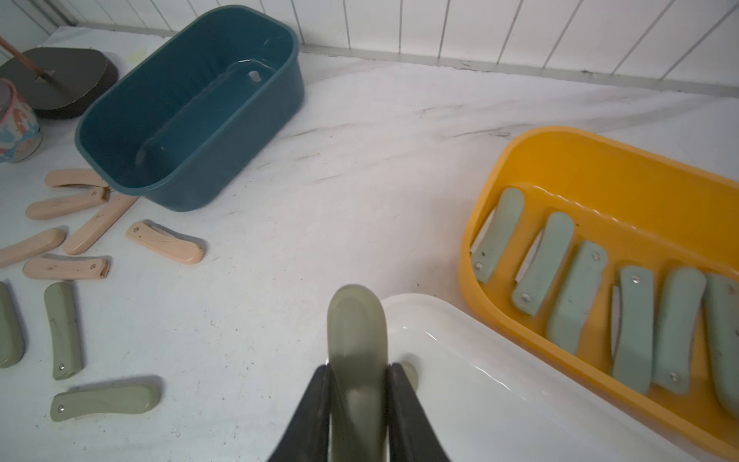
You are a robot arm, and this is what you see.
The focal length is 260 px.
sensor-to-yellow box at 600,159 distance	8.3 inches
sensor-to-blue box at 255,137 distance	11.5 inches
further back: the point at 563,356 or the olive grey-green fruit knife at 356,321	the point at 563,356
